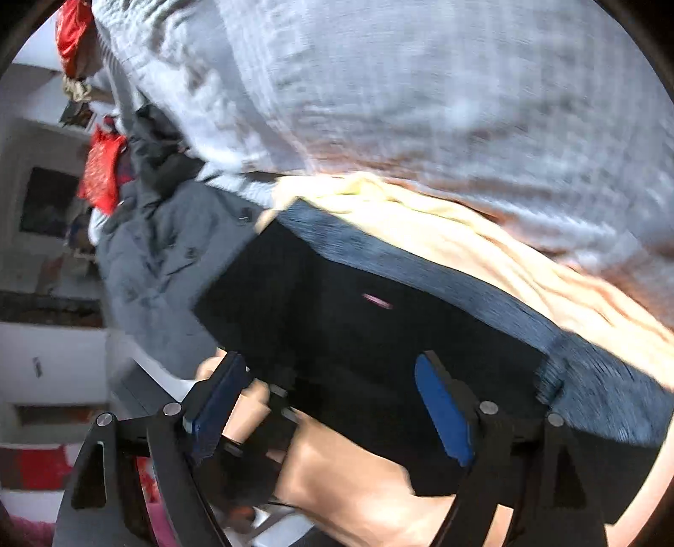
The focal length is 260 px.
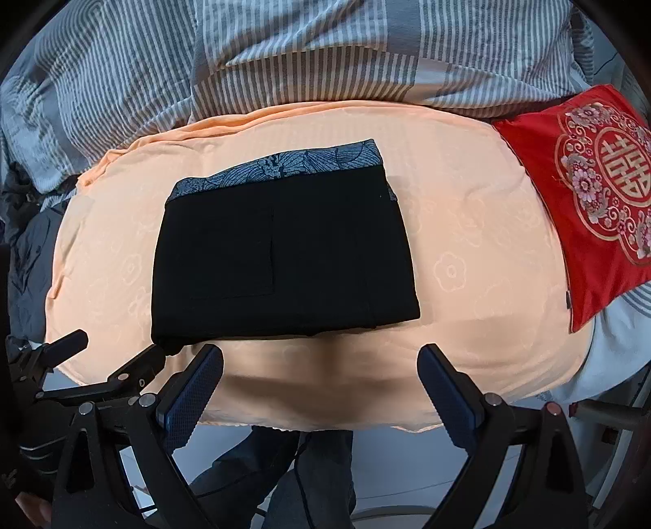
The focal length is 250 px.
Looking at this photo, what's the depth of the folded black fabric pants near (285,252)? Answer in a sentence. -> I'd estimate 23.6 cm.
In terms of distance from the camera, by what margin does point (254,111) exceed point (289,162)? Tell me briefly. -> Approximately 12.3 cm.
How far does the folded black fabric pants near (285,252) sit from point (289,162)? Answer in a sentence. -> The distance is about 10.5 cm.
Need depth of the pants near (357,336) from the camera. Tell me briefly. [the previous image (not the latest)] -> Roughly 25.4 cm.
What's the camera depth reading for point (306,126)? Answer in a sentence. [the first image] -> Point (306,126) sits about 23.7 cm away.
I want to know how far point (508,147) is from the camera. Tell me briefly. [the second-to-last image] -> About 13.7 cm from the camera.
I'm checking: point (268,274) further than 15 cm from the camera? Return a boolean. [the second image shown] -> True
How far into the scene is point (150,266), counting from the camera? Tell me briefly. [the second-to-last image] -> Roughly 52.3 cm.
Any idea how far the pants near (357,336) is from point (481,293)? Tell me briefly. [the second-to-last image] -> 12.8 cm or so.
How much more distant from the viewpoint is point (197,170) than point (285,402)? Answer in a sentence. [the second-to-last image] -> My estimate is 31.3 cm.
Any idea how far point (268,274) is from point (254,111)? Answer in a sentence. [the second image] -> They're about 34.3 cm apart.
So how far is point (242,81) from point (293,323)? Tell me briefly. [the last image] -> ~40.3 cm
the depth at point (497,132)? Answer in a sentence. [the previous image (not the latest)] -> I'd estimate 13.2 cm.
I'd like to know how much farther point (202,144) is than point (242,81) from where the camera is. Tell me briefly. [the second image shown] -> Just about 5.7 cm.
